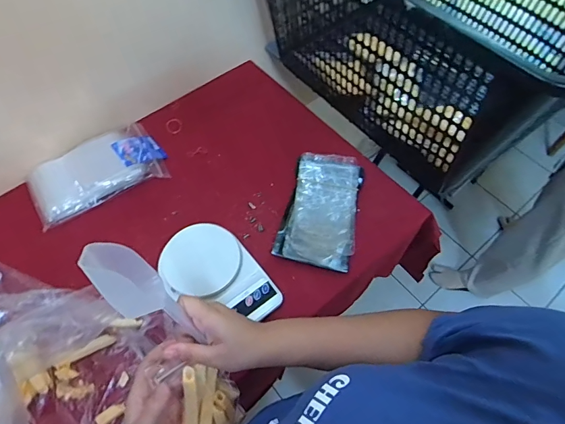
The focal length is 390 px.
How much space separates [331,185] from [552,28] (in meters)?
0.506

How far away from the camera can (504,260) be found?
4.153 ft

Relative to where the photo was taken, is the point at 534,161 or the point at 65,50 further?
the point at 534,161

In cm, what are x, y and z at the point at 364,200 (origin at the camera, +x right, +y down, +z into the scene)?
(13.7, -2.0, 65.4)

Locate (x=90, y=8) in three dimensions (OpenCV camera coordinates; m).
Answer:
(-0.372, -0.395, 0.760)

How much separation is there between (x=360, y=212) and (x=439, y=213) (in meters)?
1.063

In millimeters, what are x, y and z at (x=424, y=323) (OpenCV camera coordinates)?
(166, 130, 454)

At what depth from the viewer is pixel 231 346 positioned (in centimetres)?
38.9

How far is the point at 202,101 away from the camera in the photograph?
0.782m

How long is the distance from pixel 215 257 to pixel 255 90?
38.2 centimetres

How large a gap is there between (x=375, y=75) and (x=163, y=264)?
0.403 meters

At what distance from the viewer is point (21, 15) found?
27.96 inches

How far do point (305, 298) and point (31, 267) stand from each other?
41.3cm

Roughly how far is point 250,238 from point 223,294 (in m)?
0.103

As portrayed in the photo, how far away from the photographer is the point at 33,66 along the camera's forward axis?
29.22 inches

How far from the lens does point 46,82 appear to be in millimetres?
755

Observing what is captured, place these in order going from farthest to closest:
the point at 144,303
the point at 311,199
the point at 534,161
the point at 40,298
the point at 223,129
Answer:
1. the point at 534,161
2. the point at 223,129
3. the point at 311,199
4. the point at 40,298
5. the point at 144,303

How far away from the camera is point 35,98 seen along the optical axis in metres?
0.750

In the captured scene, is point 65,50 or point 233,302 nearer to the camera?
point 233,302

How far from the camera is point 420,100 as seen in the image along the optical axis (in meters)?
0.511

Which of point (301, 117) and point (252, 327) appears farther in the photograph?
point (301, 117)

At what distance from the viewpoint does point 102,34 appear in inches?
31.24

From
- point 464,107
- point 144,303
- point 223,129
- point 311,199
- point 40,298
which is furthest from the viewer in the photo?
point 223,129
